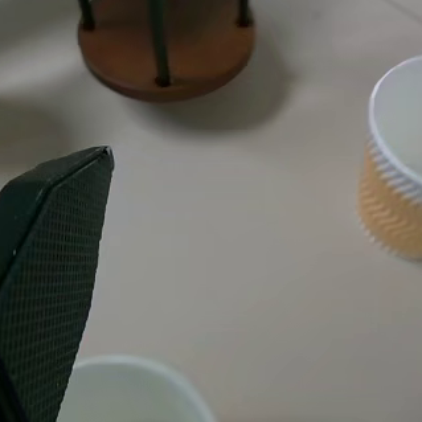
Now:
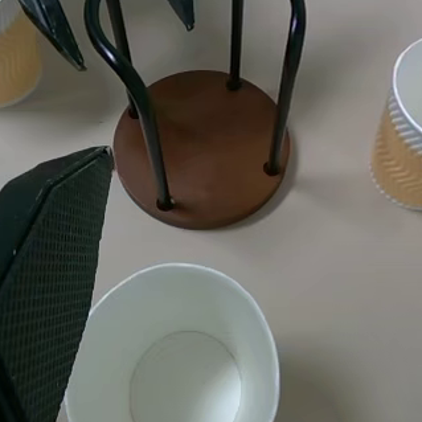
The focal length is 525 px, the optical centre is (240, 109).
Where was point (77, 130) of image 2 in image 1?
hidden
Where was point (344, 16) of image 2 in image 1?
[324, 45]
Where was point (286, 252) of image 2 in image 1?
[264, 315]
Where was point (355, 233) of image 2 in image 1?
[343, 289]
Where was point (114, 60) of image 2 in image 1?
moved
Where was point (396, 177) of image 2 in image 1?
[385, 224]
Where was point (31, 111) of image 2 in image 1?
out of view
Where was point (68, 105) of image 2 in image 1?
[22, 157]
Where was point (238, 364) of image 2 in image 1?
out of view
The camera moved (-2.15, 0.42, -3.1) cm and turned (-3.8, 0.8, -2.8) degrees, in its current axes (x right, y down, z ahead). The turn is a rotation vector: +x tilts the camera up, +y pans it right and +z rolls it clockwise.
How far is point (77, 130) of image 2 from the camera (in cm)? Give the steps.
In image 1: hidden, so can't triangulate
Depth ≈ 31.8 cm
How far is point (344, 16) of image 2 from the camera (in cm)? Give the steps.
In image 1: (324, 45)
Lens distortion: small
With the camera's turn undone = (324, 45) rotated by (3.8, -0.8, 2.8) degrees = (321, 14)
Parallax in x = 321 - 344 = -23 px
Pixels from centre = 321 - 240 = 81 px
Depth = (focal length * move right - pixels from centre * move ahead) / parallax = (525 * (-2.15) - 81 * (-3.1)) / (-23) = (-1128.75 - (-251.1)) / (-23) = -877.65 / (-23) = 38.2 cm
